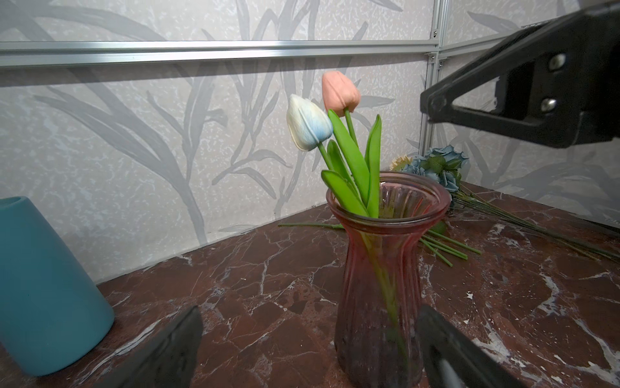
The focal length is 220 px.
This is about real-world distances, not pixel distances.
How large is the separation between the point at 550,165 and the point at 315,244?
25.03 inches

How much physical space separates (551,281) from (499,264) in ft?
0.21

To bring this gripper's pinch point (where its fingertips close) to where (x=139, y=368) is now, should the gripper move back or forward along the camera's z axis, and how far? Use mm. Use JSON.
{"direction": "back", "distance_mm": 33}

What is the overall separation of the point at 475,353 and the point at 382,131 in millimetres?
751

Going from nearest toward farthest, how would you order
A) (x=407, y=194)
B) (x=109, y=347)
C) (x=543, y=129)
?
1. (x=543, y=129)
2. (x=407, y=194)
3. (x=109, y=347)

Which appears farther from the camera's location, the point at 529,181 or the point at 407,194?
the point at 529,181

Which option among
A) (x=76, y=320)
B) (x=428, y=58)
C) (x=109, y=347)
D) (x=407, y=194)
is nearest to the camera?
(x=407, y=194)

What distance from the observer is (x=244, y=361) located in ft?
0.94

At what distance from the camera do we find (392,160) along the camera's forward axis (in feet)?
2.38

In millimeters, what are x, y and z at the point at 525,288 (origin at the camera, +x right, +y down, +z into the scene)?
(343, 141, 342)

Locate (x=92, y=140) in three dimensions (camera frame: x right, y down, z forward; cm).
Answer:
(-40.9, -9.4, 41.0)

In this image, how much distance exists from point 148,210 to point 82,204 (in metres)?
0.11

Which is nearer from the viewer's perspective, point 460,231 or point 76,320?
point 76,320

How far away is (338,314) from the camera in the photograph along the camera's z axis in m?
0.25

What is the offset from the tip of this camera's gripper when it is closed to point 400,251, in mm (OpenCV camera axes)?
(72, -8, 75)

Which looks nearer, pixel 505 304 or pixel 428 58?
pixel 505 304

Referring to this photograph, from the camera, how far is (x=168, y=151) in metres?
0.47

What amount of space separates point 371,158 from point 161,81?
1.484ft

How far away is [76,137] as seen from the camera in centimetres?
39.8

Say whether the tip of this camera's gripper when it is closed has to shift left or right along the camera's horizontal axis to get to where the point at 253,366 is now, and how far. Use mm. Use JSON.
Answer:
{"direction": "left", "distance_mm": 73}

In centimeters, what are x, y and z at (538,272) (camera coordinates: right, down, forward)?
(38.8, 12.5, 36.6)

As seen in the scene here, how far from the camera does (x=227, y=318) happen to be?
345 millimetres

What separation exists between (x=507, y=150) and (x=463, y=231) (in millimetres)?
344

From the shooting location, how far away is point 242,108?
51.9 centimetres

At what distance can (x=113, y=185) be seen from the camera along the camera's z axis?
44.4cm

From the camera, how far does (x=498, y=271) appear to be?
37.6 centimetres

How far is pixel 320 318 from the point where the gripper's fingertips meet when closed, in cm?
27.0
